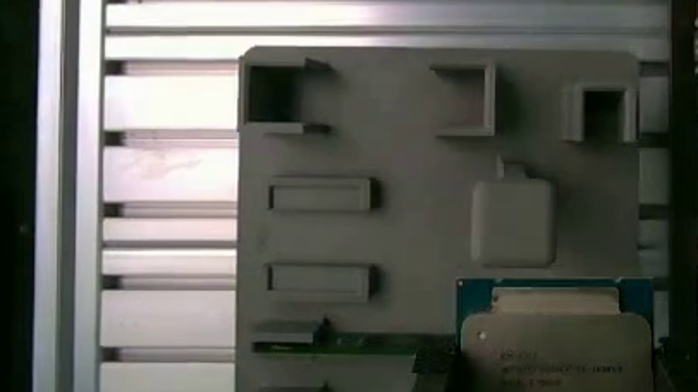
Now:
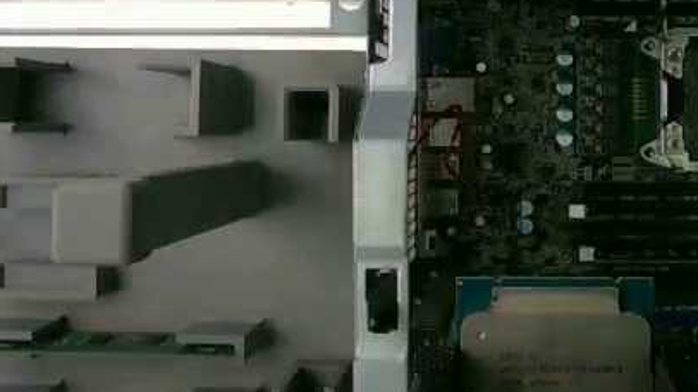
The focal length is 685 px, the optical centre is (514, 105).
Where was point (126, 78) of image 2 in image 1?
[388, 77]
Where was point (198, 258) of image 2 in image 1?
[463, 259]
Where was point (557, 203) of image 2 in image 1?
out of view
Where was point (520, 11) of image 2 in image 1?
out of view
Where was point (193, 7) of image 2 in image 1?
[451, 6]
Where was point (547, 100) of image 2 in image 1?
out of view
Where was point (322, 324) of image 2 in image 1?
hidden
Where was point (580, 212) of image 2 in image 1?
out of view
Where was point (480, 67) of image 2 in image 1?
out of view
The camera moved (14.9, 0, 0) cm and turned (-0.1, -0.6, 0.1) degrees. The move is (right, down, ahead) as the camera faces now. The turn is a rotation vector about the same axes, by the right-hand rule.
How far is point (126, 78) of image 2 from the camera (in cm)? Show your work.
In image 1: (388, 77)
Lens distortion: small
Without the rotation = (388, 77) rotated by (0.1, 0.6, -0.1) degrees = (395, 76)
Shift in x = 395 - 126 = 269 px
Pixels from centre = 395 - 514 = -119 px
Depth = (focal length * move right - pixels from centre * move ahead) / shift = (685 * 14.9 - (-119) * 0) / 269 = (10206.5 - 0) / 269 = 10206.5 / 269 = 37.9 cm
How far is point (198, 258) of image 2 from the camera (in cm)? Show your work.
In image 1: (463, 259)
Lens distortion: small
Without the rotation = (463, 259) rotated by (0.1, 0.6, -0.1) degrees = (470, 258)
Shift in x = 470 - 198 = 272 px
Pixels from centre = 470 - 514 = -44 px
Depth = (focal length * move right - pixels from centre * move ahead) / shift = (685 * 14.9 - (-44) * 0) / 272 = (10206.5 - 0) / 272 = 10206.5 / 272 = 37.5 cm
